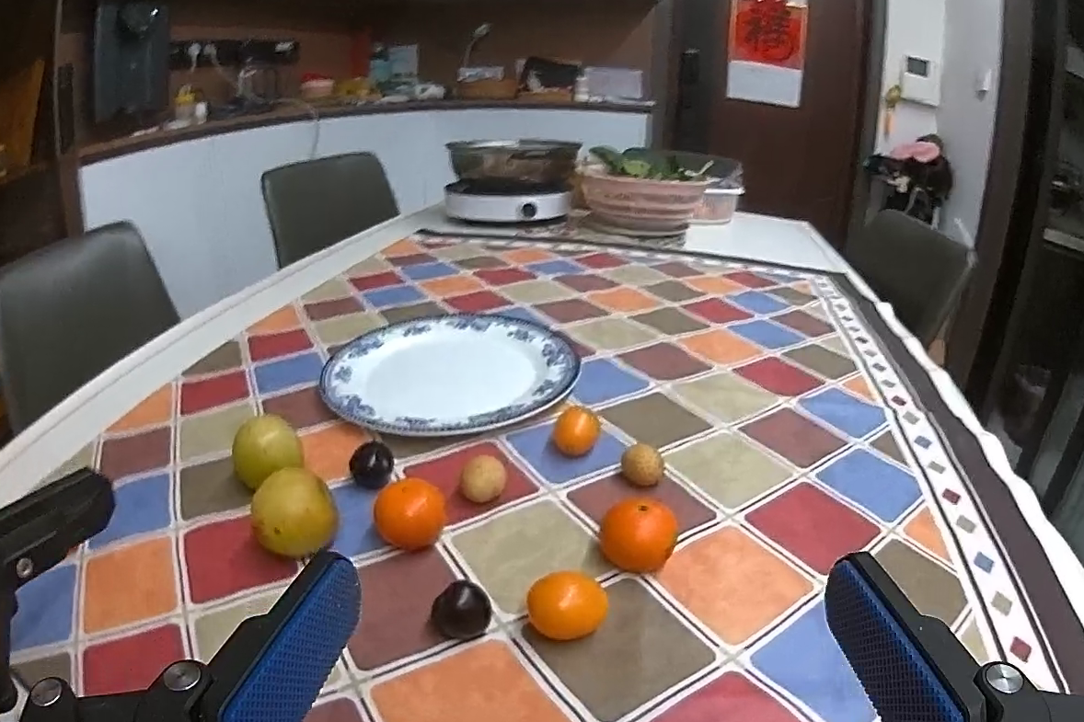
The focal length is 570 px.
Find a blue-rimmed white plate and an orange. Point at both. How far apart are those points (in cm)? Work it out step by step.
Blue-rimmed white plate: pixel (458, 373), depth: about 46.5 cm
Orange: pixel (566, 602), depth: about 23.4 cm
Difference in the image plane: about 14.5 cm
Depth difference = 46.5 - 23.4 = 23.1 cm
Total distance = sqrt(difference in the image plane^2 + depth difference^2) = sqrt(14.5^2 + 23.1^2) = 27.3 cm
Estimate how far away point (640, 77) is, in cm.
206.3
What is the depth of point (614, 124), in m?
1.966
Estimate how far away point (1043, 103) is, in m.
1.280
